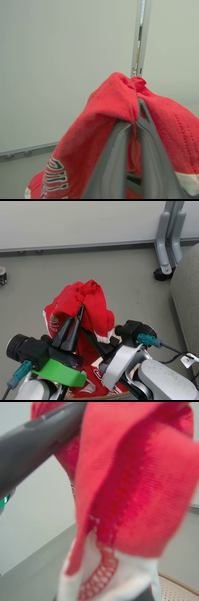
What distance separates point x=3, y=16 from the camera?
(A) 42 cm (B) 60 cm
-> (B) 60 cm
Pick the nearer of point x=13, y=170 and point x=183, y=100.
(A) point x=13, y=170 (B) point x=183, y=100
-> (A) point x=13, y=170
How far away does point x=182, y=62 sit from the point where this was shot?
(A) 137 cm (B) 91 cm
-> (B) 91 cm
Range to point x=86, y=32?
(A) 70 cm (B) 35 cm (C) 140 cm (D) 280 cm
-> (A) 70 cm
How far away from the viewer does point x=79, y=111 sit?
(A) 125 cm (B) 83 cm
-> (B) 83 cm
How far away from the viewer does point x=13, y=92 sit?
(A) 71 cm (B) 34 cm (C) 16 cm (D) 8 cm
-> (A) 71 cm
